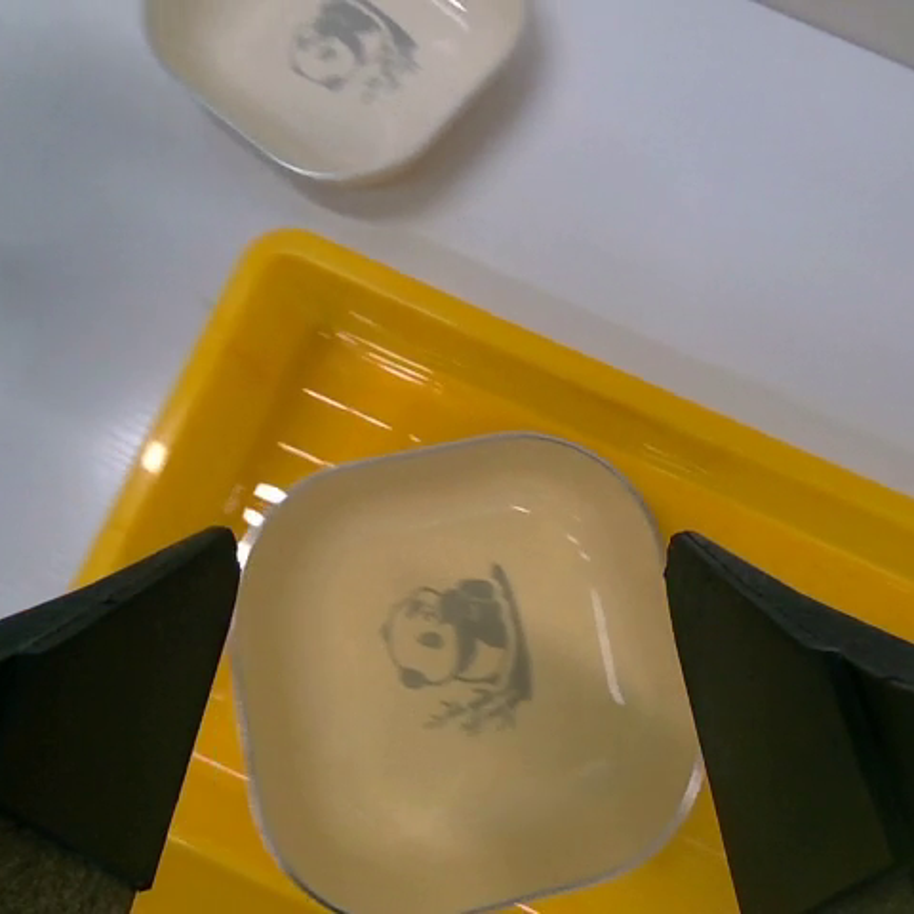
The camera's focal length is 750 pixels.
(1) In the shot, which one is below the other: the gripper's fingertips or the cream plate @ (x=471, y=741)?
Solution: The cream plate @ (x=471, y=741).
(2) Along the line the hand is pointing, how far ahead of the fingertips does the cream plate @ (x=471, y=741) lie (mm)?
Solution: 11 millimeters.
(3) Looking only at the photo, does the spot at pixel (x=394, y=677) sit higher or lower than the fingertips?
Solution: Lower.
